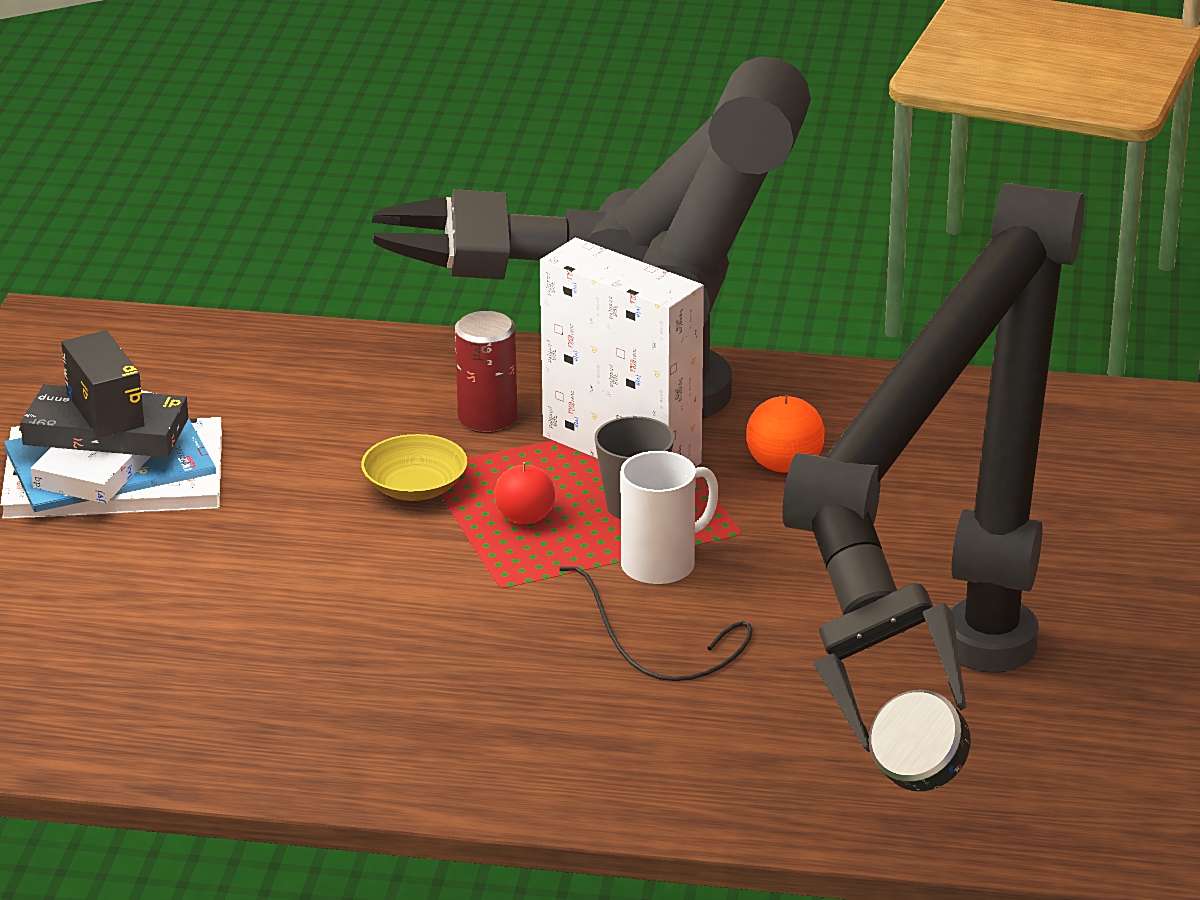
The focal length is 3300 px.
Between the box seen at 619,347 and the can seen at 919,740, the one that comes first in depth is the can.
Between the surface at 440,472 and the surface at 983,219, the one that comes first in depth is the surface at 440,472.
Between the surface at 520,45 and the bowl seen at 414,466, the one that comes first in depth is the bowl seen at 414,466.
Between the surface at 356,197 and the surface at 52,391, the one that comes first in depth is the surface at 52,391.
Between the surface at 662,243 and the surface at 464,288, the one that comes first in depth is the surface at 662,243.
